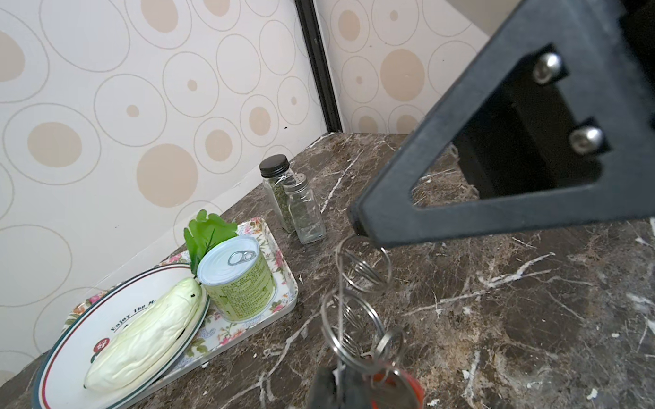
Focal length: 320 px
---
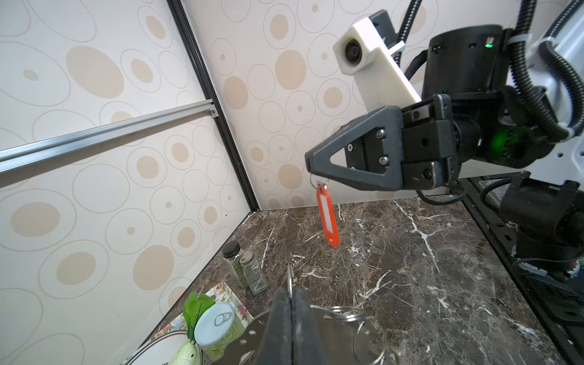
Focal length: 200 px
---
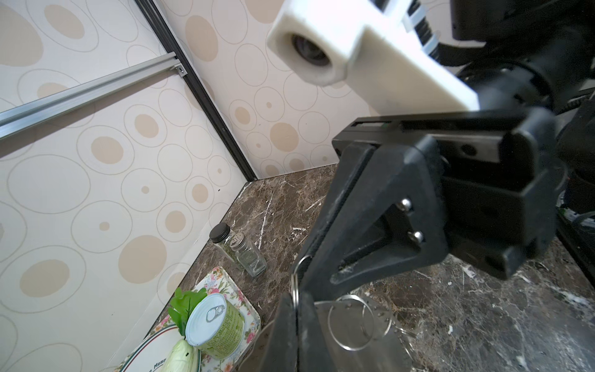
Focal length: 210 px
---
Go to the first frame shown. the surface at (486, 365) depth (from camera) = 10.3 inches
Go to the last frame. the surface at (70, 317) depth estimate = 15.3 inches
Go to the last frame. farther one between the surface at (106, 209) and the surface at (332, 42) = the surface at (106, 209)
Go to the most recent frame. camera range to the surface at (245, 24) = 21.3 inches
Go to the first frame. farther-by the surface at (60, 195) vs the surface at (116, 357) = 5.5 inches
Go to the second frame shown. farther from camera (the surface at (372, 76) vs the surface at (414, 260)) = the surface at (414, 260)
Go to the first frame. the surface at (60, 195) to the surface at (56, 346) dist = 7.6 inches
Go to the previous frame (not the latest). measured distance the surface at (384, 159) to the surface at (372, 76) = 3.0 inches
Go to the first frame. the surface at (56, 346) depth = 15.5 inches
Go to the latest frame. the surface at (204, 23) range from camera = 22.5 inches
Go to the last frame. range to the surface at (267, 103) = 26.0 inches
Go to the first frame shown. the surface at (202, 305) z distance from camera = 14.5 inches
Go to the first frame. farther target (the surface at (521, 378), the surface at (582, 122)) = the surface at (521, 378)
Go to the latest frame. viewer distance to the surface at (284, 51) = 3.3 inches
